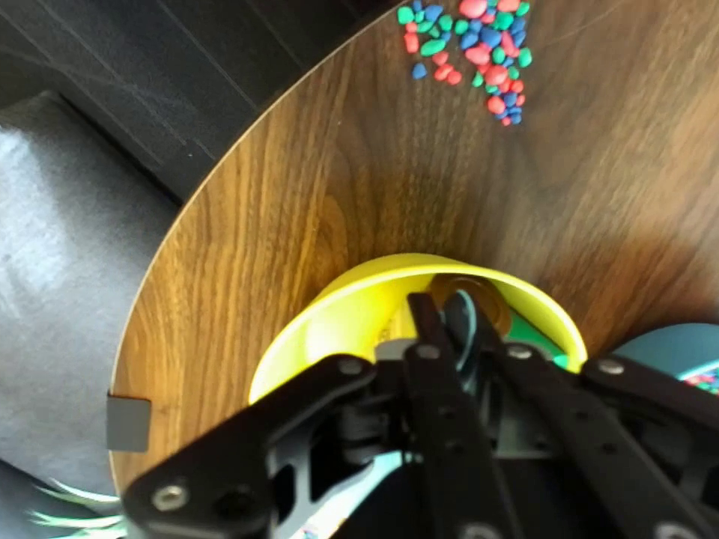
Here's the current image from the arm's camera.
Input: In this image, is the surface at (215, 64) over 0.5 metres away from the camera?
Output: Yes.
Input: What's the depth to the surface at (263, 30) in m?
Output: The camera is separated from the surface at (263, 30) by 1.113 metres.
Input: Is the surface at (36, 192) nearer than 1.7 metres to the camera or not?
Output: Yes.
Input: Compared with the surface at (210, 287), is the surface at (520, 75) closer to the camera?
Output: Yes.
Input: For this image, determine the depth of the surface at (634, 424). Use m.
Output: Along the camera's viewing axis, the surface at (634, 424) is 0.117 metres out.
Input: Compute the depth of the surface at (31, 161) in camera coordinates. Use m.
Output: The depth at the surface at (31, 161) is 0.901 metres.
